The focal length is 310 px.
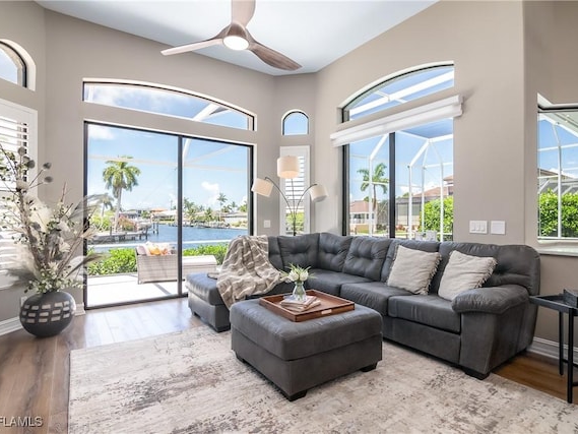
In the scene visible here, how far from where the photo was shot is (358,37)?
14.7 ft

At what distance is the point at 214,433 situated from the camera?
1.83 metres

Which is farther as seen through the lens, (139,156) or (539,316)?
(139,156)

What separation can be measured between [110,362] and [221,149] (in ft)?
11.8

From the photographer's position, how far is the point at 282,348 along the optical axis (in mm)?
2103

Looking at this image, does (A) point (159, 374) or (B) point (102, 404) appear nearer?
(B) point (102, 404)

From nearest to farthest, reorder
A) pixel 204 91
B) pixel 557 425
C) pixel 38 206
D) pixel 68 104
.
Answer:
pixel 557 425 → pixel 38 206 → pixel 68 104 → pixel 204 91

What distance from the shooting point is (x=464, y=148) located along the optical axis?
135 inches

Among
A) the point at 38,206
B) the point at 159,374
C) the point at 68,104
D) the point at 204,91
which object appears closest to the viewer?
the point at 159,374

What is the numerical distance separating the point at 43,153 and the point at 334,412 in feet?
14.0

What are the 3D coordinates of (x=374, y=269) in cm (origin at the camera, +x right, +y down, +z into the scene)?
(106, 65, 385)

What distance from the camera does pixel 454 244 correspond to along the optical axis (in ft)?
10.7

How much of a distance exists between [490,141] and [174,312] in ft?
13.8

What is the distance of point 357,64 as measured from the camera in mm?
4808

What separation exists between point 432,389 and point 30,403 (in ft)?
9.07

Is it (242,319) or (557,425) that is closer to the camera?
(557,425)

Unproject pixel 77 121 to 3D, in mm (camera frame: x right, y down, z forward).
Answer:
(-2711, -1227, 4122)

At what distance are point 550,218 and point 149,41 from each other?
572 centimetres

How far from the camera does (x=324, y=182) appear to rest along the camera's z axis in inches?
212

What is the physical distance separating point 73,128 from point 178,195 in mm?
1549

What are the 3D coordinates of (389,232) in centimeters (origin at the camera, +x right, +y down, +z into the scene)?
(146, 22, 453)

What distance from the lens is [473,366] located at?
7.81 feet

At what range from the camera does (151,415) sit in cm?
201
